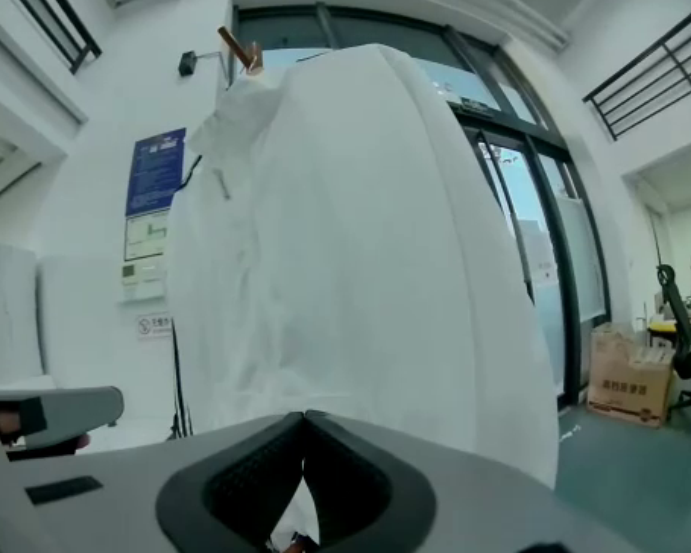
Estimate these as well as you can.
### So which is further, the spot at <120, 357> or the spot at <151, 196>?
A. the spot at <151, 196> B. the spot at <120, 357>
A

### Depth to the spot at <141, 152>, please.
A. 57.5 cm B. 118.8 cm C. 82.7 cm
C

### What's the spatial distance between the spot at <120, 357> and the spot at <151, 196>?
A. 75.1 cm B. 106.9 cm
A

### So how far away from us is the spot at <155, 377> in this picture?
A. 49.1 cm B. 69.9 cm
B

### Find the depth of the spot at <152, 333>.
A. 125.6 cm B. 356.4 cm C. 211.6 cm D. 74.5 cm
D

### Give the depth of the spot at <149, 158> relative to the camera.
A. 83.0 cm B. 24.9 cm C. 13.6 cm D. 45.5 cm
A

### Distance of the spot at <495, 176> from the lens?
A. 445.3 cm B. 271.6 cm C. 165.7 cm
C

### Kindly provide the distance between the spot at <141, 152> and the spot at <495, 176>.
A. 234.4 cm B. 124.2 cm
A

